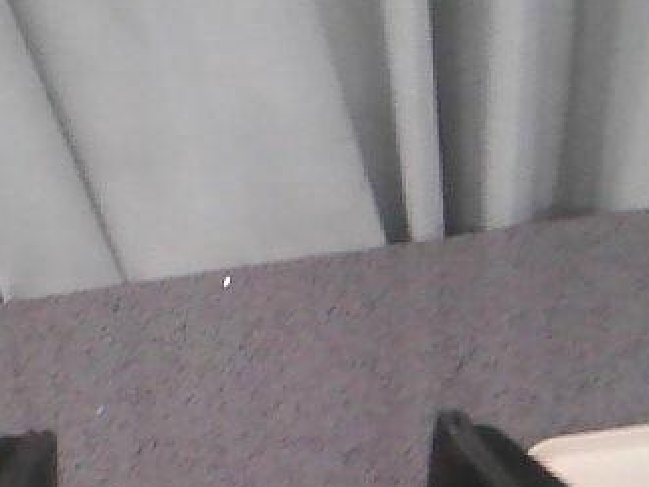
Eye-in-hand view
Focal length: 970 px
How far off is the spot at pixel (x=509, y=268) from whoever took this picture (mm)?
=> It's 670 millimeters away.
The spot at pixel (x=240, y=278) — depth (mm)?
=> That's 686 millimeters.
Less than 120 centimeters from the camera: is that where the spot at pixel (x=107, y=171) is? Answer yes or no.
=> yes
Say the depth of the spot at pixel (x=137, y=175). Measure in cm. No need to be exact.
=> Close to 65 centimeters.
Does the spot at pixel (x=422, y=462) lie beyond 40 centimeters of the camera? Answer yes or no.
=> yes
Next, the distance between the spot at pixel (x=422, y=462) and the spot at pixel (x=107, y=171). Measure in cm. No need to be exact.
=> My estimate is 28 centimeters.
